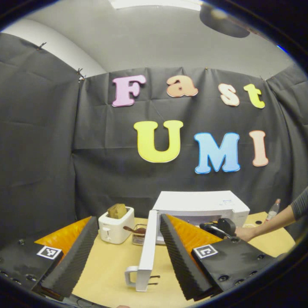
<question>How far from the camera would you say point (88, 72) is?
a) 192 cm
b) 329 cm</question>
<answer>a</answer>
<question>Determine whether the microwave @ (201, 204) is positioned farther from the camera than point (105, 129).
a) Yes
b) No</question>
<answer>b</answer>
<question>For my depth test, please say which of point (213, 92) and point (111, 230) is the farther object.
a) point (213, 92)
b) point (111, 230)</question>
<answer>a</answer>
<question>Need depth of point (150, 130) from the camera.
a) 101 cm
b) 147 cm</question>
<answer>a</answer>
<question>Quick sanity check: point (127, 117) more than 48 cm out from the camera?
a) Yes
b) No</question>
<answer>a</answer>
<question>Find the distance between point (95, 72) and the camera.
a) 211 cm
b) 335 cm
c) 532 cm</question>
<answer>a</answer>
<question>Quick check: how far is the microwave @ (201, 204) from point (111, 230)?
a) 214 cm
b) 45 cm
c) 98 cm
d) 21 cm</question>
<answer>b</answer>
